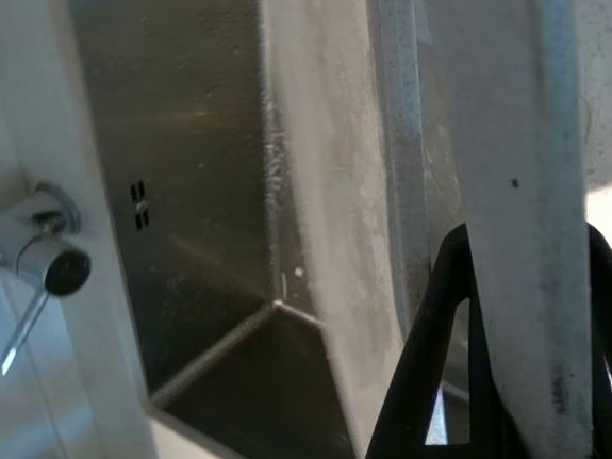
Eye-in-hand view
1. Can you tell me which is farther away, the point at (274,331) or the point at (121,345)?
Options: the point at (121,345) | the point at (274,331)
the point at (274,331)
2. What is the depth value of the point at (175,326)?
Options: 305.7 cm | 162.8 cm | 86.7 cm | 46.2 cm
86.7 cm
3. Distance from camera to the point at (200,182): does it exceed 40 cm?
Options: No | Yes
Yes
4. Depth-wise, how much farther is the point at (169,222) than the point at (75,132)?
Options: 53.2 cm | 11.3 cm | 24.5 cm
11.3 cm
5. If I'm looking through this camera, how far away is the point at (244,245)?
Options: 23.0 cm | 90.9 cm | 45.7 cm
90.9 cm
